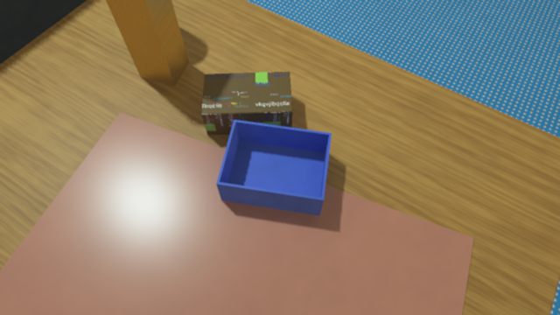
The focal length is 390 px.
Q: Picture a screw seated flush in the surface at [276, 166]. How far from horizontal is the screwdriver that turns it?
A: 90°
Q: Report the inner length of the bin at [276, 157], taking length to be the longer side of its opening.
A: 10.4 centimetres
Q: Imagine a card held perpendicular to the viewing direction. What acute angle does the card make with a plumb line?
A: 60°
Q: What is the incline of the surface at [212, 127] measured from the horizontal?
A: 90°
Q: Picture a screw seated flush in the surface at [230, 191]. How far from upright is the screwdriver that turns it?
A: 90°
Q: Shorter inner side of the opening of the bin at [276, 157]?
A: 7.6 centimetres
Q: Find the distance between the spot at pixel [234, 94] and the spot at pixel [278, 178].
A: 11.0 centimetres
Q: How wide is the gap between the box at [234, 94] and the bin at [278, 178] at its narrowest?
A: 0.8 centimetres
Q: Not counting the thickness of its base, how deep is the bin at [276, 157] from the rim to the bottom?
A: 3.8 centimetres
